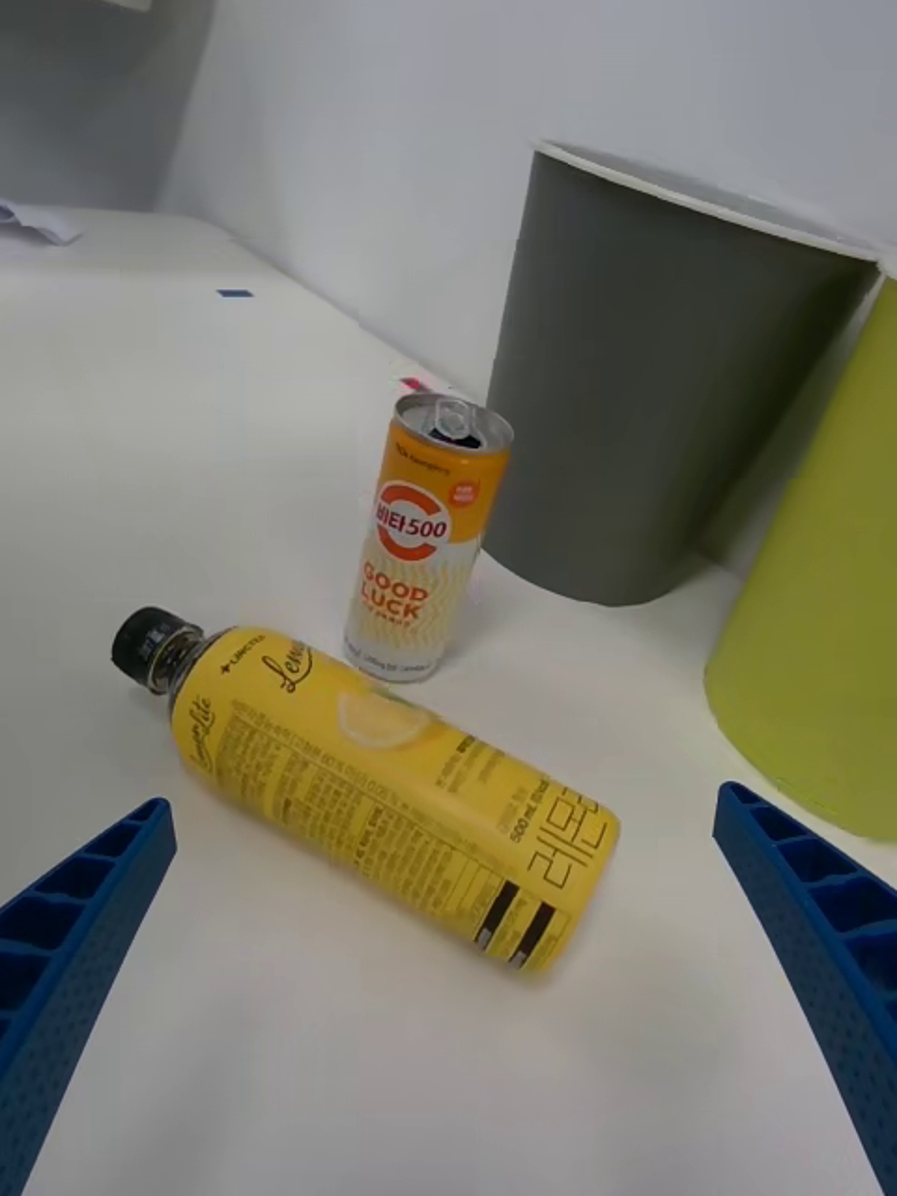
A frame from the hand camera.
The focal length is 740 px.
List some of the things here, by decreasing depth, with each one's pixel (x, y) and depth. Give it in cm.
- gray bin: [658, 327], 35.4 cm
- lime green bin: [800, 677], 35.0 cm
- orange and white can: [445, 458], 29.2 cm
- yellow plastic bottle: [509, 858], 23.6 cm

